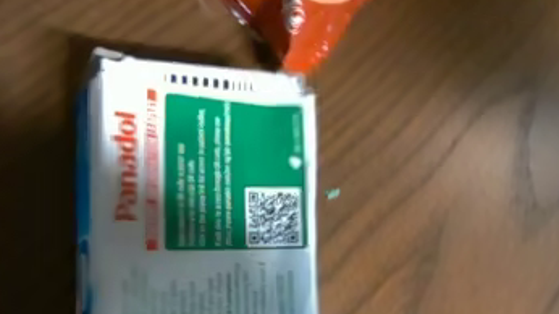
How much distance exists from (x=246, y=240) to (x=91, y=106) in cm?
4.2

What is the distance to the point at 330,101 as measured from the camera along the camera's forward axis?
166mm

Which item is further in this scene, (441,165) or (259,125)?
(441,165)

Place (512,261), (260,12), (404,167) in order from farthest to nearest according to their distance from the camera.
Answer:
1. (512,261)
2. (404,167)
3. (260,12)

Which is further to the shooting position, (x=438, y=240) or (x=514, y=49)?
(x=514, y=49)

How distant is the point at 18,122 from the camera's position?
0.371 ft

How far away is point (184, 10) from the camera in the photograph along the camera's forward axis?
143mm

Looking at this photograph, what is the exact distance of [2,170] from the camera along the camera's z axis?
4.29 inches

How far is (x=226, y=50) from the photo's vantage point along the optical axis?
0.148 metres

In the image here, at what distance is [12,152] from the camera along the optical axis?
0.364 feet

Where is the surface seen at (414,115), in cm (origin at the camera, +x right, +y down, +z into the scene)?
(4.5, -1.4, 18.7)

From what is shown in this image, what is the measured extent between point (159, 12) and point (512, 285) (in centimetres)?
16.0

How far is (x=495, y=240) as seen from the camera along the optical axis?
0.200 meters

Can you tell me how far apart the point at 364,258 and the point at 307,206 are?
0.164 ft

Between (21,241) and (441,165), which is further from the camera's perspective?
(441,165)

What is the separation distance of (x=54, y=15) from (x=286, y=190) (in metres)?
0.069

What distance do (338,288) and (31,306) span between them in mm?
86

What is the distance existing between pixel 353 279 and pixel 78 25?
104 mm

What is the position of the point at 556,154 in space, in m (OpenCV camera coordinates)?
(0.116, 0.000, 0.233)

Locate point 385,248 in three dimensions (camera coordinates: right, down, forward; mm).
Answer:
(33, 29, 169)

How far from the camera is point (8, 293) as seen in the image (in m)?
0.105

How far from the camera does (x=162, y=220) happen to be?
0.103 metres

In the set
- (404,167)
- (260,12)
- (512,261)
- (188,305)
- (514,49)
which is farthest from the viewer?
(514,49)
